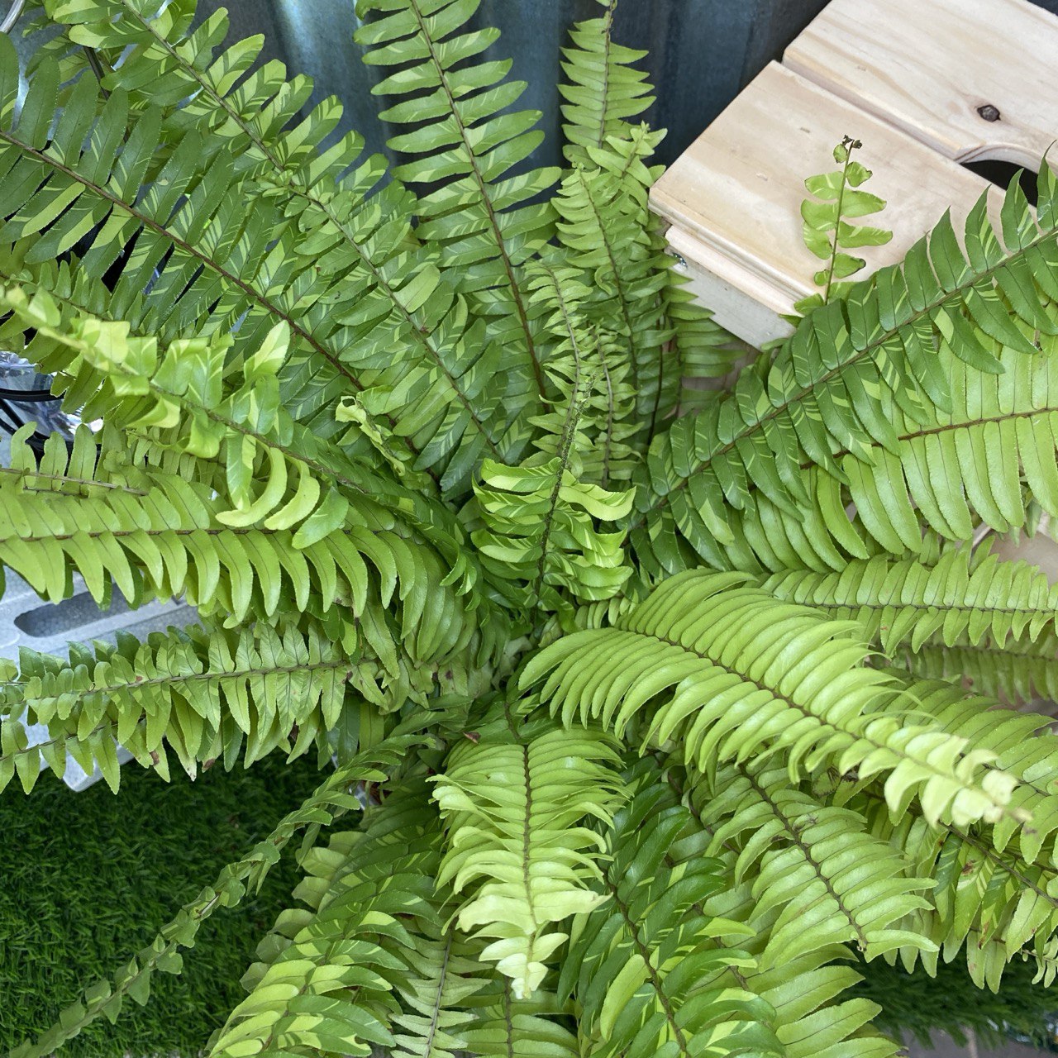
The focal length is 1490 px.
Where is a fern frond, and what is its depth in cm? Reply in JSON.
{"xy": [759, 693], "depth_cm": 73.3}
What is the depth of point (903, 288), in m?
0.814
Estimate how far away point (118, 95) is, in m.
0.783
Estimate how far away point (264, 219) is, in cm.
81.7
